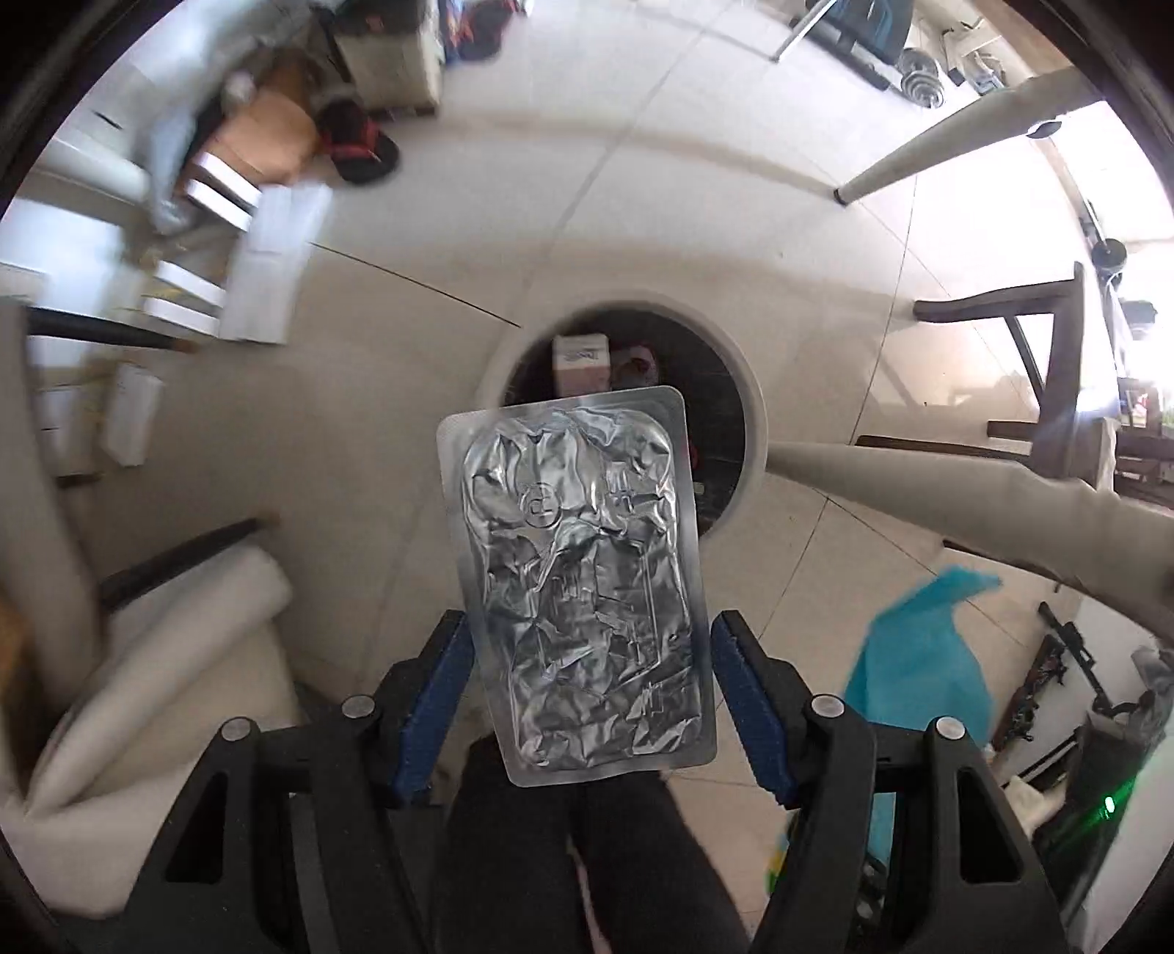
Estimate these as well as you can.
How wide is the crumpled silver foil blister pack at column 580, row 580 where the fingers would close on it? Reply in plain English.
Answer: Just about 0.066 m.
Which object has the greater depth, the crumpled silver foil blister pack at column 580, row 580 or the round trash bin at column 749, row 412? Reply in plain English.
Answer: The round trash bin is deeper.
